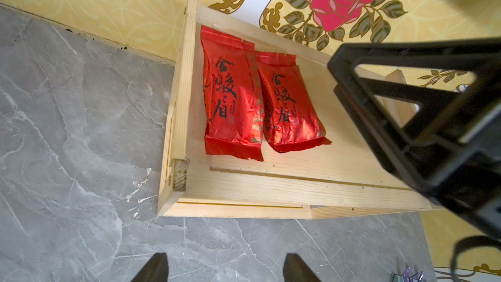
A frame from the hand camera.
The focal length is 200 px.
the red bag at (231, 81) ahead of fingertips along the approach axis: 9.7cm
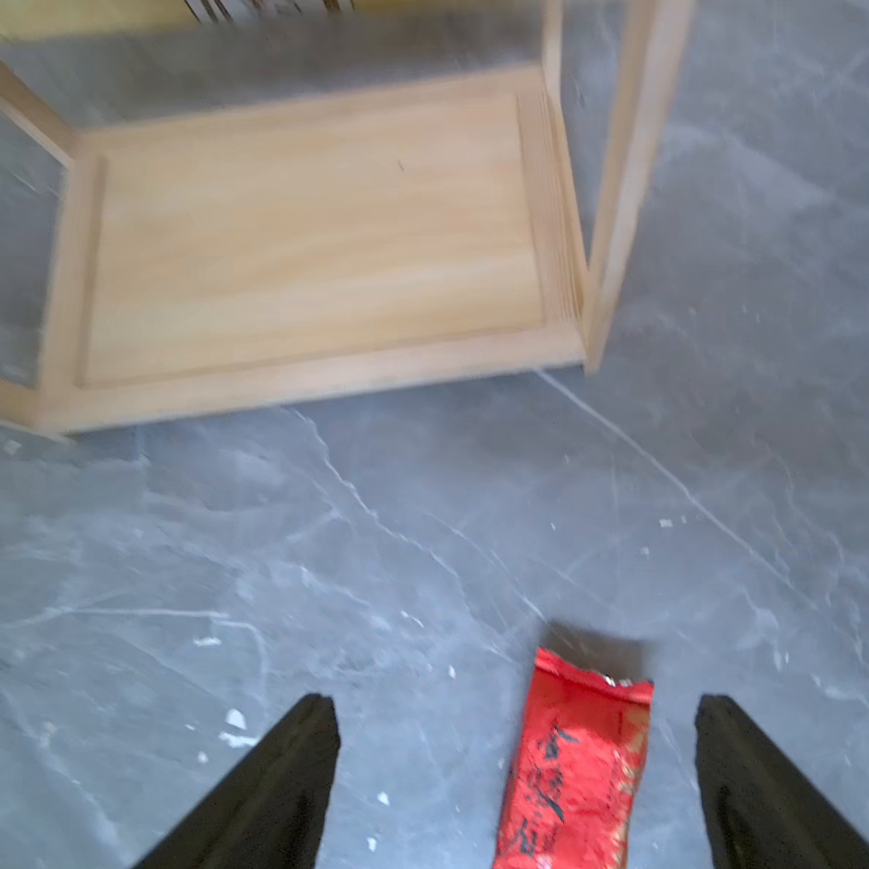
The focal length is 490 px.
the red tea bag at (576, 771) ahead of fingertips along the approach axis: 6.8cm
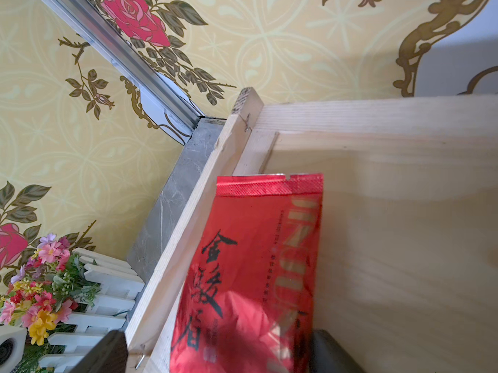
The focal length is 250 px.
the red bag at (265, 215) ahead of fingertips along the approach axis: 2.8cm
